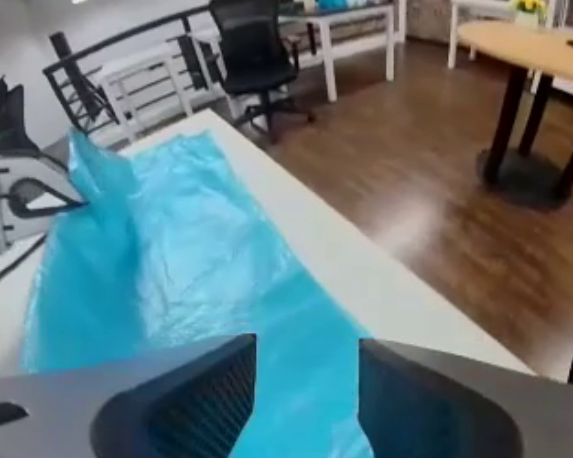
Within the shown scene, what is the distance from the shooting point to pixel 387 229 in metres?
1.237

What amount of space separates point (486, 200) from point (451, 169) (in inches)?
11.50

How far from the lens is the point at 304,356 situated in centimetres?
21.5

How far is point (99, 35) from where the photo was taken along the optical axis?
4.417 m

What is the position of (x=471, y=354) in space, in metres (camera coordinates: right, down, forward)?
(0.140, 0.101, 0.181)

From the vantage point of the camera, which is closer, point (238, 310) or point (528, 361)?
point (238, 310)

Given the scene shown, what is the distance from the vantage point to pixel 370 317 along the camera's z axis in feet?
0.736

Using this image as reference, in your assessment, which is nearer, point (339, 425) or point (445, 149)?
point (339, 425)

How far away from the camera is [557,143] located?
133.3cm

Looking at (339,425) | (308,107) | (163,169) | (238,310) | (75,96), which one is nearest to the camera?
(339,425)

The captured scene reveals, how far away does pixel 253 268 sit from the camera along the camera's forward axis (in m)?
0.285

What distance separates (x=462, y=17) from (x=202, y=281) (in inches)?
152.38

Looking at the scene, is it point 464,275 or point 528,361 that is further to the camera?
point 464,275

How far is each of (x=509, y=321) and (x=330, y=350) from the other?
1031 mm

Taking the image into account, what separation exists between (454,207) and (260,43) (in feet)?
5.659

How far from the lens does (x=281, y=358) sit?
0.219 meters

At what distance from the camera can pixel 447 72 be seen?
7.493 ft

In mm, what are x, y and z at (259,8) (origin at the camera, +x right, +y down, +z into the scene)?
(-228, -1570, 1620)

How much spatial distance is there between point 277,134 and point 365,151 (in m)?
0.714

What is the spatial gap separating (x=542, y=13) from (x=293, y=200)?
1685 millimetres

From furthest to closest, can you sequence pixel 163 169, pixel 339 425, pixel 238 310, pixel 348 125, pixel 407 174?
pixel 348 125 → pixel 407 174 → pixel 163 169 → pixel 238 310 → pixel 339 425

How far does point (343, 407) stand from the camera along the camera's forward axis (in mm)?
183

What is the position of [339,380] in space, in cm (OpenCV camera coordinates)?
(3.8, 11.6, 19.7)
